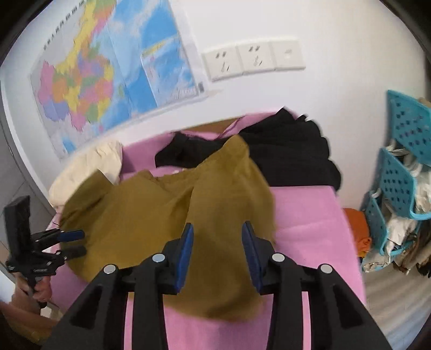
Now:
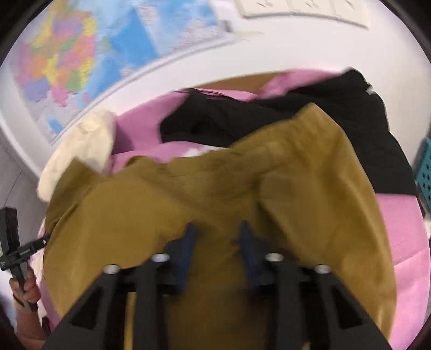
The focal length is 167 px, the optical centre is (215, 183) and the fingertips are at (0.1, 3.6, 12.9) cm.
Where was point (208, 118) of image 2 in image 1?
[185, 151]
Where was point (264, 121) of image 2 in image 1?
[213, 151]
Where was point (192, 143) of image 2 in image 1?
[176, 167]
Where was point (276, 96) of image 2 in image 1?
[231, 135]
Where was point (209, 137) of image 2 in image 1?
[185, 164]
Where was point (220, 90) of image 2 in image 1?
[197, 132]
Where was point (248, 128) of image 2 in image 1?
[207, 155]
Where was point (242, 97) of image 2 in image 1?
[210, 137]
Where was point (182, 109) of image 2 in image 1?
[170, 145]
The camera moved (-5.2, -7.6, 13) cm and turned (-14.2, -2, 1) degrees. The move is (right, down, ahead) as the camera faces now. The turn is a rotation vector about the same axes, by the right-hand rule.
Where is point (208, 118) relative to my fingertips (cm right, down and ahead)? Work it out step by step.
Same point in image 1: (185, 151)
Lens distortion: small
Without the rotation = (185, 151) rotated by (14.2, 2, -1) degrees = (188, 106)
Disparity in x = 188 − 208 = -20 px
Pixels from centre = 188 − 215 = -27 px
Depth = (focal length × move right − pixels from centre × move ahead) ÷ disparity = (167 × (-5.2) − (-27) × 13) ÷ (-20) = (-868.4 − (-351)) ÷ (-20) = -517.4 ÷ (-20) = 25.9 cm
Right of the camera ≈ -1.1 cm
Down from the camera ≈ -10.7 cm
Offset = (right, down, depth) − fingertips = (-1.1, -10.7, 25.9) − (0.1, 3.6, 12.9) = (-1.2, -14.3, 13.0) cm
If I closed now, would that point be between the fingertips? no
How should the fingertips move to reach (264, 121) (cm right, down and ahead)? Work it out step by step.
Same point in image 1: (213, 151)
Lens distortion: too large to triangulate
Estimated depth ≈ 21.9 cm
Right of the camera ≈ 7.0 cm
Down from the camera ≈ -8.8 cm
Offset = (right, down, depth) − fingertips = (7.0, -8.8, 21.9) − (0.1, 3.6, 12.9) = (6.9, -12.4, 9.0) cm
If I closed now, would that point be between the fingertips? no
